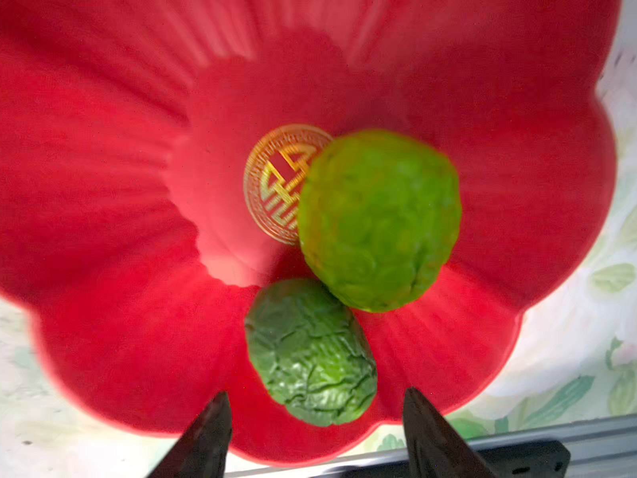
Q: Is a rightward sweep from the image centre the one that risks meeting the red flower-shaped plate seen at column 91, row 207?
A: no
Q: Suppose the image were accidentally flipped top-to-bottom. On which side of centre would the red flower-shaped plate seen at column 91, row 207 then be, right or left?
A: left
